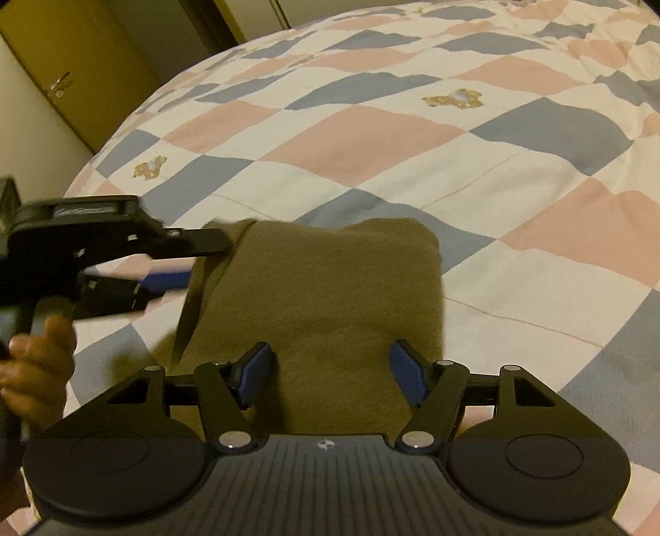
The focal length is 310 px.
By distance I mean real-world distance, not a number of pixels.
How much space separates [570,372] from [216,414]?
18.1 centimetres

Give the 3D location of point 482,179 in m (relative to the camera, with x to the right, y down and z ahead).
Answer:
(0.135, -0.088, 0.236)

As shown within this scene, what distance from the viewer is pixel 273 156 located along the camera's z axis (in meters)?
0.331

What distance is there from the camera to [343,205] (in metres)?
0.269

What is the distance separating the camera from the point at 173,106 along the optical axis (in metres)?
0.527

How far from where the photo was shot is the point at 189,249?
188mm

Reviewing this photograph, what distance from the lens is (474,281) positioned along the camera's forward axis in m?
0.201

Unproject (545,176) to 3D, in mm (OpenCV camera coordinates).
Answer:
(193, -92, 214)

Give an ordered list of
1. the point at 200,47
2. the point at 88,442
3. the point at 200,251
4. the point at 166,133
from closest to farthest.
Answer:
the point at 88,442, the point at 200,251, the point at 166,133, the point at 200,47

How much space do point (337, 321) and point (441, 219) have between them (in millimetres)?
135

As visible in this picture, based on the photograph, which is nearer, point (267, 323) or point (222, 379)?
point (222, 379)

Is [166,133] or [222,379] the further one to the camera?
[166,133]

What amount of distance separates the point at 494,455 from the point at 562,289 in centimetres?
17.1

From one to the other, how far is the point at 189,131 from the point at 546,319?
553 millimetres

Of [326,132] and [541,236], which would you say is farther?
[326,132]

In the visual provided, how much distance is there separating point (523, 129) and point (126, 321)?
0.475 meters

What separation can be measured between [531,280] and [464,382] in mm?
140

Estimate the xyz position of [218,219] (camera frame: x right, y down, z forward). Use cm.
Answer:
(-11.8, -6.6, 31.4)

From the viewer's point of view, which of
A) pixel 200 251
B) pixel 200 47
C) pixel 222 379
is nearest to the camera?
pixel 222 379

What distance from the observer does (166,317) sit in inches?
10.76

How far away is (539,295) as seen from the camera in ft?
0.559

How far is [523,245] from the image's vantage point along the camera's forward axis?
19.6 centimetres

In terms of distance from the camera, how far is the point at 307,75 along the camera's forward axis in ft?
1.451
